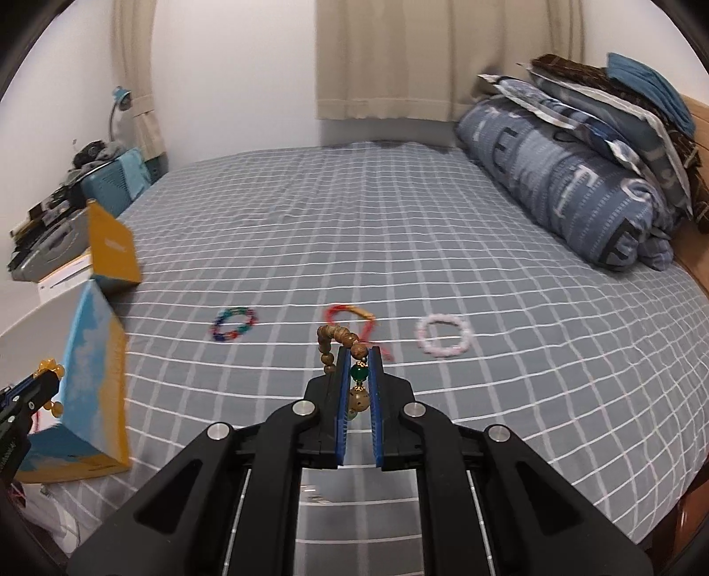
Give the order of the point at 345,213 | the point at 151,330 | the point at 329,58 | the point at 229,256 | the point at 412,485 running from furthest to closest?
the point at 329,58 > the point at 345,213 > the point at 229,256 > the point at 151,330 > the point at 412,485

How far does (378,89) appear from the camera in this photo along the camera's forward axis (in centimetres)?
81.4

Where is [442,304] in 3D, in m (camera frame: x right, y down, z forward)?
(0.113, 0.021, 0.372)

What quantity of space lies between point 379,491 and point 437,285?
11.89 inches

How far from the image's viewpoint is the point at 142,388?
0.817 feet

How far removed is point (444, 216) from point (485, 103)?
25.40 inches

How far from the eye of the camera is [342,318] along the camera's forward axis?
35.4 cm

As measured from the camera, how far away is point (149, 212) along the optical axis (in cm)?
75.4

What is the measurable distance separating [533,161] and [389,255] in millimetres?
485

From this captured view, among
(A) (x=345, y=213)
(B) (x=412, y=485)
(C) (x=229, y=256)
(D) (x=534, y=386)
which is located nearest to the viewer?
(B) (x=412, y=485)

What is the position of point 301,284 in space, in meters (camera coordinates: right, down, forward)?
(-0.095, -0.007, 0.418)

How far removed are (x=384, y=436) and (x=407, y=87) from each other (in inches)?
42.68

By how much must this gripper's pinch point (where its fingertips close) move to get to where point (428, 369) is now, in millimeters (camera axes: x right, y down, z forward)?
(73, 53, 158)

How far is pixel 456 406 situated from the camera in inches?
9.85

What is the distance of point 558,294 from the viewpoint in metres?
0.363

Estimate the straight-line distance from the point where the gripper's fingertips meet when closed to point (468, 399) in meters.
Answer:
0.186

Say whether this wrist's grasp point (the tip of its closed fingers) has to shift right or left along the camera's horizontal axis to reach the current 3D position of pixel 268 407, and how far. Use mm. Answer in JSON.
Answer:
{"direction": "left", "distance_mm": 98}

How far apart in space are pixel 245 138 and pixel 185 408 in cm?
117.5

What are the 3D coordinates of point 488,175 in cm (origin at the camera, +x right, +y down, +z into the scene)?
(46.1, -41.1, 85.6)

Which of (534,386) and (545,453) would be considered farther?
(534,386)

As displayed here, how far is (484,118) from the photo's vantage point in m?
0.769

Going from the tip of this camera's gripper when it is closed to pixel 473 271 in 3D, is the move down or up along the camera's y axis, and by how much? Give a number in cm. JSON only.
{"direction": "up", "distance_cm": 6.5}

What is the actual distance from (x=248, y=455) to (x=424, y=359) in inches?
10.30

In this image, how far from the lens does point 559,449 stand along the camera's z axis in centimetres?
19.1

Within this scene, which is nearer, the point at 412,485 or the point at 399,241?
the point at 412,485

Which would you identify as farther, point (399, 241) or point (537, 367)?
point (399, 241)

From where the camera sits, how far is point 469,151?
965 millimetres
